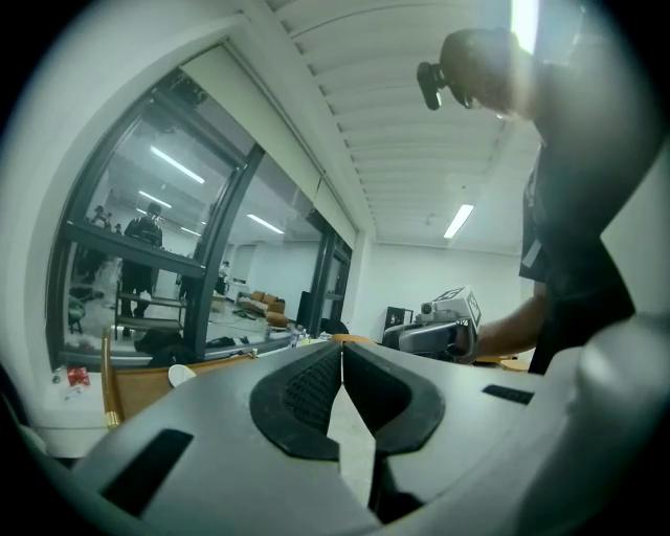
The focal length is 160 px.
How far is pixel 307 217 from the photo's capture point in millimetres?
2273

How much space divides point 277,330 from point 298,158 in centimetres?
216.8

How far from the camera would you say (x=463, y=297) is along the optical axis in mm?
215

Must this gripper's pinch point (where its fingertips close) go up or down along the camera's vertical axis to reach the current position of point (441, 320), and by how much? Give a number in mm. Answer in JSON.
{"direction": "down", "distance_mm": 37}

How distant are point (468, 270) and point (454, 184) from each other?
2.517 metres

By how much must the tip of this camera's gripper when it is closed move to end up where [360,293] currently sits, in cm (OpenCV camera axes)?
(50.1, 55.8, 332.5)

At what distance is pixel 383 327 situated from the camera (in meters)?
3.579

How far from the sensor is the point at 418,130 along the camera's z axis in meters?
1.345

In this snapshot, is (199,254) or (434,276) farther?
(434,276)

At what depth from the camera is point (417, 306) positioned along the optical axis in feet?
11.549

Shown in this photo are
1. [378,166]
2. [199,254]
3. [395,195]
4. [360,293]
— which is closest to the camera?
[199,254]

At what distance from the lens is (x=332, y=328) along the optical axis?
8.492 ft

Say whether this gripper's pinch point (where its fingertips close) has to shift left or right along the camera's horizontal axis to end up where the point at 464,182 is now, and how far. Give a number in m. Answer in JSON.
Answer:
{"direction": "right", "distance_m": 1.876}

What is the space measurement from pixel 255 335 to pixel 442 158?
3.262m

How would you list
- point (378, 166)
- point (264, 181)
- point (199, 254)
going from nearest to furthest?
point (199, 254)
point (264, 181)
point (378, 166)

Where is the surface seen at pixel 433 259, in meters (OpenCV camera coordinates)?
(2.478, -0.180, 3.696)

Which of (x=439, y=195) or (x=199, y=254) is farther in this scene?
(x=439, y=195)

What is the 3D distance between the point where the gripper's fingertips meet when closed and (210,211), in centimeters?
124.1

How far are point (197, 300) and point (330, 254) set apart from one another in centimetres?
202.8

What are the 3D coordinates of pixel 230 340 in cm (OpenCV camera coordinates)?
(-104.8, 73.5, 129.1)

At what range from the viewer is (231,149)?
854mm

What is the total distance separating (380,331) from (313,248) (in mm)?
2549

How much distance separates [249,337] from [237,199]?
1481 mm

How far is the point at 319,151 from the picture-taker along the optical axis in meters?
1.598

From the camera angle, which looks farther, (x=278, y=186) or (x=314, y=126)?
(x=278, y=186)

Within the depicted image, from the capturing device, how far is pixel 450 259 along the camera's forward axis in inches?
140.39

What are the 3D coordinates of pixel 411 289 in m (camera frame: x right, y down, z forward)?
(1.829, 0.577, 3.653)
